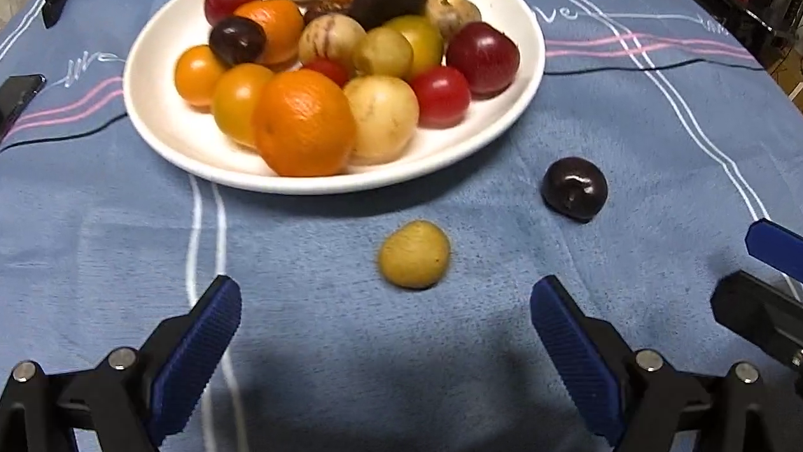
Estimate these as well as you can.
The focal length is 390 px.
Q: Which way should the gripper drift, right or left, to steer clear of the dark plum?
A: left
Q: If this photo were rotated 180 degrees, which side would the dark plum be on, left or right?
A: left
